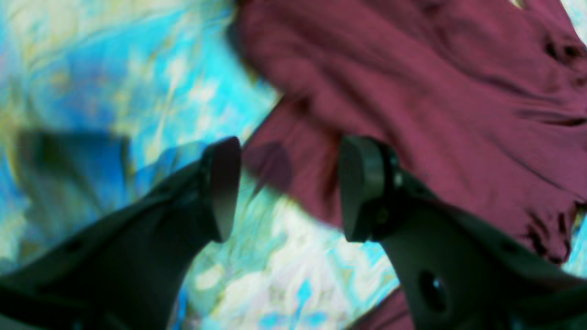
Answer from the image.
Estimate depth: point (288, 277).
0.182 m
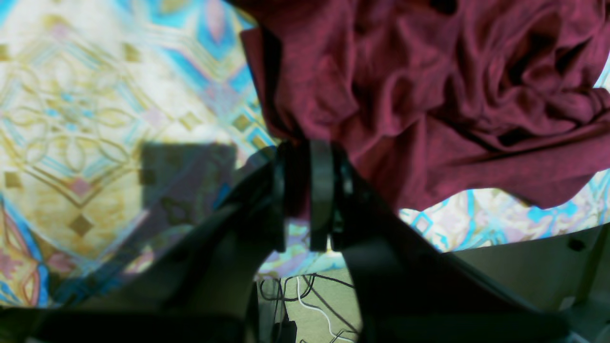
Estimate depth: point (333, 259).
0.156 m
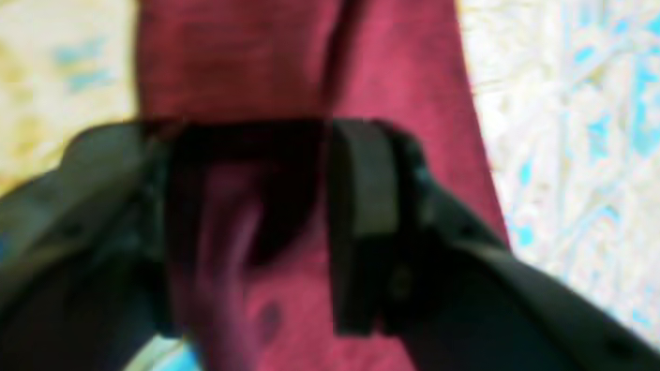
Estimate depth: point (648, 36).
0.296 m
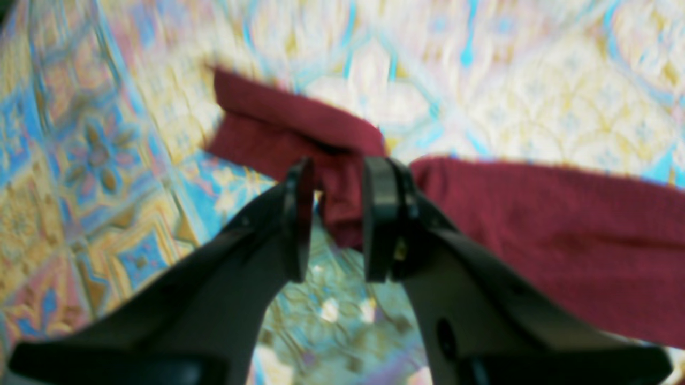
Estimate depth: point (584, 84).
0.183 m
